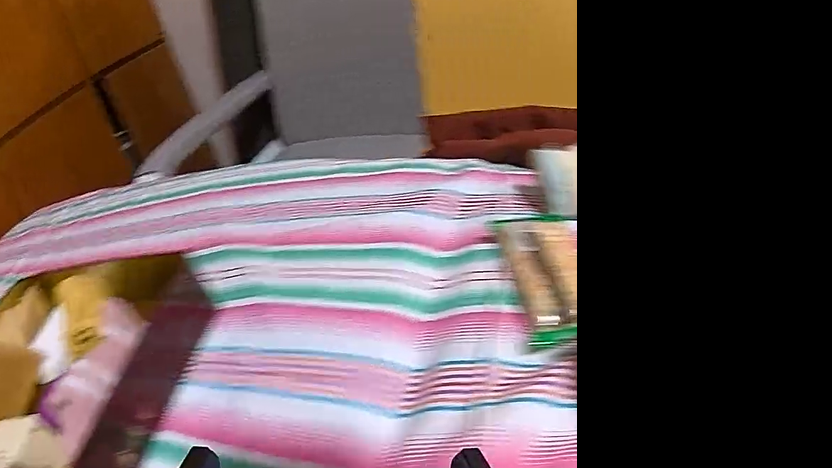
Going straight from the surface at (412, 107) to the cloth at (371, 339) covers 0.755 m.
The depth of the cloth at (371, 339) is 0.261 m.
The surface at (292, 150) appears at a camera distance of 1.058 m.
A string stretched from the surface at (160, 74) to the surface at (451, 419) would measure 1.436 m.
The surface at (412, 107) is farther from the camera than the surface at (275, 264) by 0.549 m.
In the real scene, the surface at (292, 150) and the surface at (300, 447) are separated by 0.903 m, point to point.
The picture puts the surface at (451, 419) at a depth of 0.196 m.
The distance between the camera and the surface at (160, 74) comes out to 1.370 m.
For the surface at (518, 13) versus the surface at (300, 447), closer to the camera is the surface at (300, 447).
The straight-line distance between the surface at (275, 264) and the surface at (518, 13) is 0.729 m.
